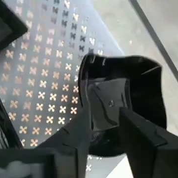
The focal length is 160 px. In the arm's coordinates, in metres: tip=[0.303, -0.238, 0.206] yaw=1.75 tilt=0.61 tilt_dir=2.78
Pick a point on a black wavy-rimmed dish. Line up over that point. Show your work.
Black wavy-rimmed dish: pixel (133, 79)
Spot straight below the gripper: (81, 115)
Error right in the picture ~ 0.053 m
Error up in the picture ~ 0.038 m
Picture right, in the arm's axes = (cos(yaw), sin(yaw)) = (cos(1.75), sin(1.75)) = (-0.178, 0.984)
Picture up, in the arm's axes = (-sin(yaw), cos(yaw)) = (-0.984, -0.178)
Move = error right * picture right + error up * picture up = 0.053 * (-0.178, 0.984) + 0.038 * (-0.984, -0.178) = (-0.047, 0.045) m
Target = tip + move = (0.303, -0.238) + (-0.047, 0.045) = (0.256, -0.193) m
Length of the move = sqrt((-0.047)**2 + 0.045**2) = 0.065 m
Lined up to begin with (within 0.02 m)? 0.065 >= 0.02, so no
